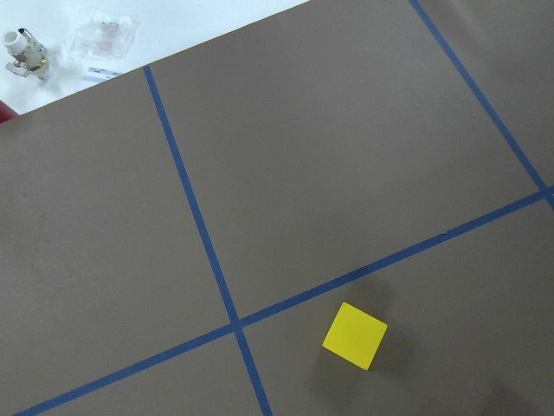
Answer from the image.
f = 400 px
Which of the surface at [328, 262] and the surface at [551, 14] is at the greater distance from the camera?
the surface at [551, 14]
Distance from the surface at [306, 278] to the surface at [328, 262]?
1.2 in
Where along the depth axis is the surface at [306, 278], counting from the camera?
18.3 in
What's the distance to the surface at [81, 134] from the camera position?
21.8 in
